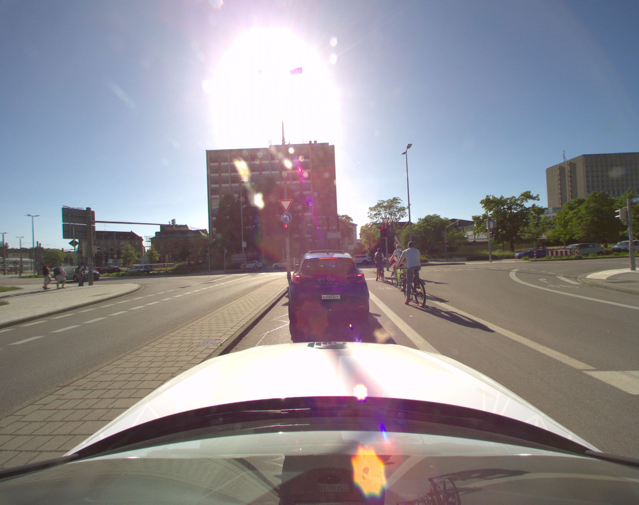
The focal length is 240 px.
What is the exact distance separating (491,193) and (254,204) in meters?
47.5

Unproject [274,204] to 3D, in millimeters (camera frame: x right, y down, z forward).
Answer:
(-11989, -11100, 57906)

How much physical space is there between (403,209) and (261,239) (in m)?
39.2

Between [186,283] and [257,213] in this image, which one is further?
[257,213]

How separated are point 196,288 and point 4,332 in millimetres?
6733

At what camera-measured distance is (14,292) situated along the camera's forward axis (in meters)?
16.4

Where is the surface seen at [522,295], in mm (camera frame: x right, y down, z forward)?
(6521, 1435, 7839)

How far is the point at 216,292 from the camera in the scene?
405 inches

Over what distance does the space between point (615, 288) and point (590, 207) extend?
5811cm

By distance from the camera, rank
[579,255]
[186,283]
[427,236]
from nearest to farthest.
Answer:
[186,283] → [579,255] → [427,236]

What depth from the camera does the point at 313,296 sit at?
5003 millimetres

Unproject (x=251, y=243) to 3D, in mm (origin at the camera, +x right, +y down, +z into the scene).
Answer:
(-15860, -1651, 52359)

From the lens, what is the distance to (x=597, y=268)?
13113 millimetres

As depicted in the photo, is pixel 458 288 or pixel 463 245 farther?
pixel 463 245

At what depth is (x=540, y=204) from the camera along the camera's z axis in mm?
43063

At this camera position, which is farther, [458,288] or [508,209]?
[508,209]

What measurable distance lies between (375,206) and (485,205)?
2672 cm

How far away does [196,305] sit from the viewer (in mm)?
7593

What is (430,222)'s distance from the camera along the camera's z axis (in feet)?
142

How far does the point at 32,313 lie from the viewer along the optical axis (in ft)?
25.2

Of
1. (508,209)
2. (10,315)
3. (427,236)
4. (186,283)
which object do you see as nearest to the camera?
(10,315)

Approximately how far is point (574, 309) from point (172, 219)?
105 ft

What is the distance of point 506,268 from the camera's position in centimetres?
1555
